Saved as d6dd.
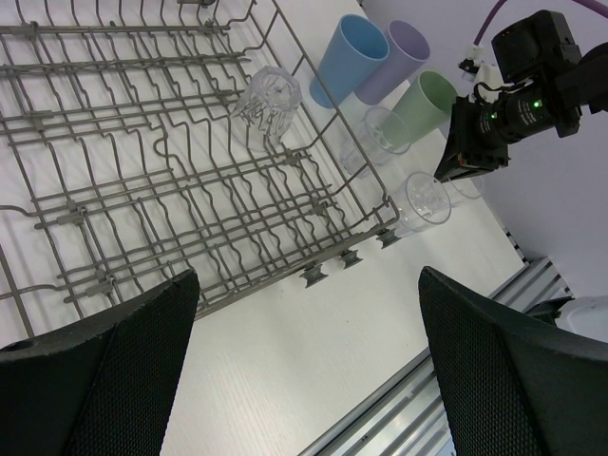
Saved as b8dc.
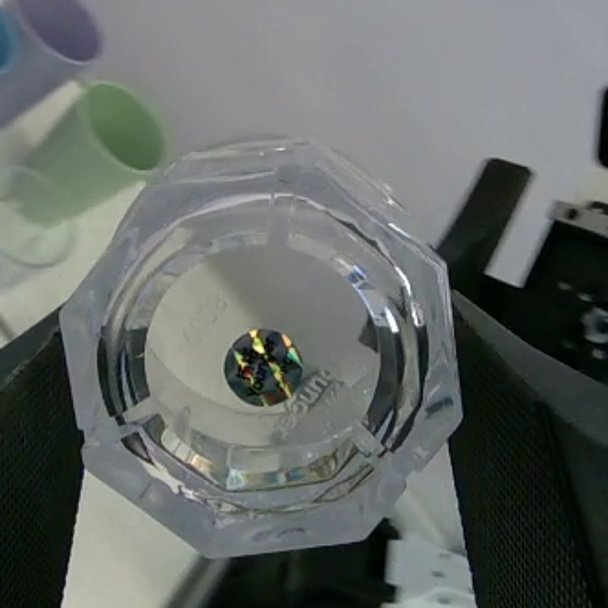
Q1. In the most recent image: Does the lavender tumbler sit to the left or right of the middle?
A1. Left.

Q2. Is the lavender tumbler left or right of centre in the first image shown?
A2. Right.

